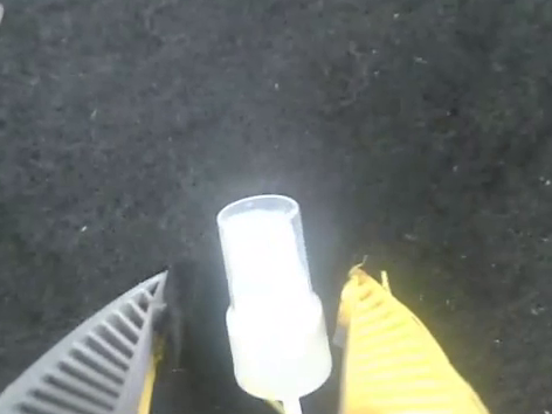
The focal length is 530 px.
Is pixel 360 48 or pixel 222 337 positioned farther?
pixel 222 337

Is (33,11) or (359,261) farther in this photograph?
(359,261)

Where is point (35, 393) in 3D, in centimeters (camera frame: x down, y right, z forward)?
(3.1, -4.0, 8.6)

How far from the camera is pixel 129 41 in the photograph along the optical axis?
100 mm

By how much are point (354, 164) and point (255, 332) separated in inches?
1.63

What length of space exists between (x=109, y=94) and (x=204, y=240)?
3.8 centimetres

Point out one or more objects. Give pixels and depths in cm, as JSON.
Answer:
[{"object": "black cloth", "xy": [434, 83], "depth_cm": 11.0}]

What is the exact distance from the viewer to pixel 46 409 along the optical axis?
0.084 m

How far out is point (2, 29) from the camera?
0.097 meters

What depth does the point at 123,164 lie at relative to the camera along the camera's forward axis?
4.31 inches

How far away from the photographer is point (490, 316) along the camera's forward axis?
137mm

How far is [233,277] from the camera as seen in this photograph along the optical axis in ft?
0.346

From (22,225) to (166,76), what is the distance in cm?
4.6

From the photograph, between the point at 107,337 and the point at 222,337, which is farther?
the point at 222,337

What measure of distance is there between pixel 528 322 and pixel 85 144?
4.52 inches

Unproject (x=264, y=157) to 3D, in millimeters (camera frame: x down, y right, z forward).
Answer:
(-10, -2, 113)

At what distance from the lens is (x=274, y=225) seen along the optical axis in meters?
0.103

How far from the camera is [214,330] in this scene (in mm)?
129
